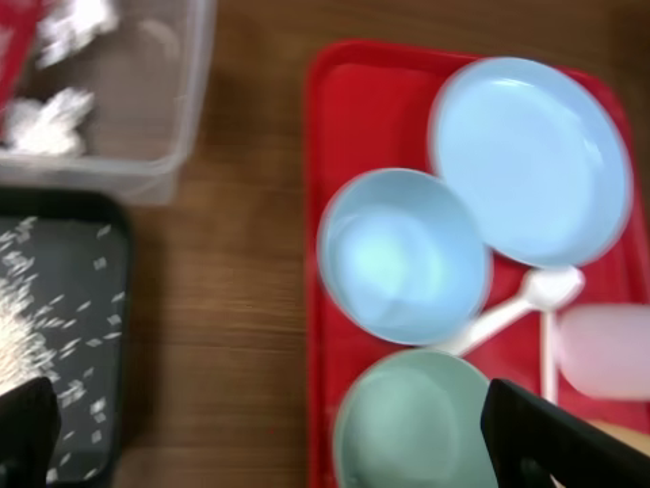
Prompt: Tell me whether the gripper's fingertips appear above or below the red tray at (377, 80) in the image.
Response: below

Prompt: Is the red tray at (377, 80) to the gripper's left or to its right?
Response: right

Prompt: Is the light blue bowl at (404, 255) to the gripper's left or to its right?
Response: right

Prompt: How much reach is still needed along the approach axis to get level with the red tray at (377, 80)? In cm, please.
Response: 32.1

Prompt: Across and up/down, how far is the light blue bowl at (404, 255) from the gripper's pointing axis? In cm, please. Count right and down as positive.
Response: [9.8, 8.2]

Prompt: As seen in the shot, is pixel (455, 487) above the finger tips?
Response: no

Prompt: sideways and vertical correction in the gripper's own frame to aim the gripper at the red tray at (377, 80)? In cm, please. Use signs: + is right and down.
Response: [8.6, -3.4]

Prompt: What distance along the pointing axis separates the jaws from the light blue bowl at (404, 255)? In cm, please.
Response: 22.7

